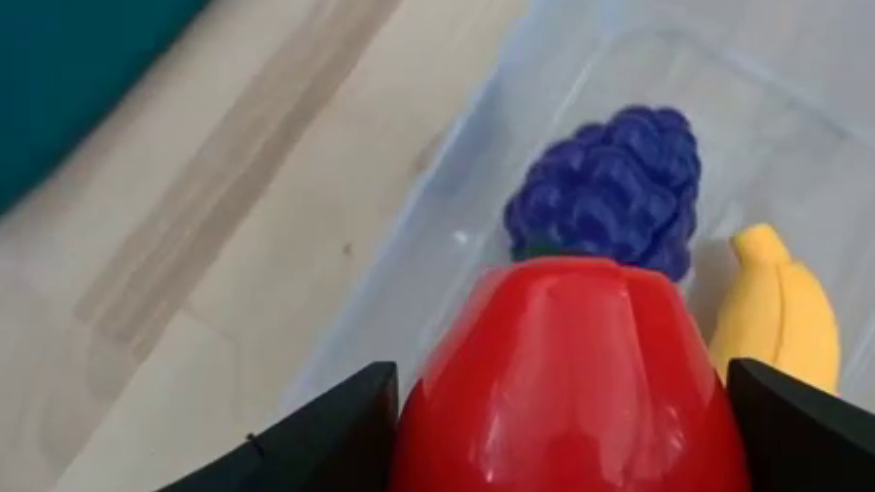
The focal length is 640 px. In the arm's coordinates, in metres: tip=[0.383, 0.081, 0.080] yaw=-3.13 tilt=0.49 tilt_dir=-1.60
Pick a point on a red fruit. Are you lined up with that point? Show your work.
Red fruit: pixel (567, 436)
Spot straight below the gripper: (562, 386)
Error right in the image ≈ -0.002 m
Error up in the image ≈ -0.005 m
Image right, in the arm's axes = (cos(yaw), sin(yaw)) = (cos(-3.13), sin(-3.13)) = (-1.000, -0.012)
Image up, in the arm's axes = (-sin(yaw), cos(yaw)) = (0.012, -1.000)
Move = error right × image right + error up × image up = -0.002 × (-1.000, -0.012) + (-0.005) × (0.012, -1.000) = (0.002, 0.005) m
Target = tip + move = (0.383, 0.081) + (0.002, 0.005) = (0.385, 0.086) m
Distance to move = √(0.002² + 0.005²) = 0.005 m
Lined up (within 0.02 m)? 0.005 < 0.02, so yes
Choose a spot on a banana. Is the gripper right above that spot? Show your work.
Banana: pixel (774, 325)
Spot straight below the gripper: (562, 386)
Error right in the image ≈ 0.060 m
Error up in the image ≈ 0.013 m
Image right, in the arm's axes = (cos(yaw), sin(yaw)) = (cos(-3.13), sin(-3.13)) = (-1.000, -0.012)
Image up, in the arm's axes = (-sin(yaw), cos(yaw)) = (0.012, -1.000)
Move = error right × image right + error up × image up = 0.060 × (-1.000, -0.012) + 0.013 × (0.012, -1.000) = (-0.060, -0.014) m
Target = tip + move = (0.383, 0.081) + (-0.060, -0.014) = (0.323, 0.067) m
Distance to move = √((-0.060)² + (-0.014)²) = 0.062 m
Lined up (within 0.02 m)? 0.062 ≥ 0.02, so no
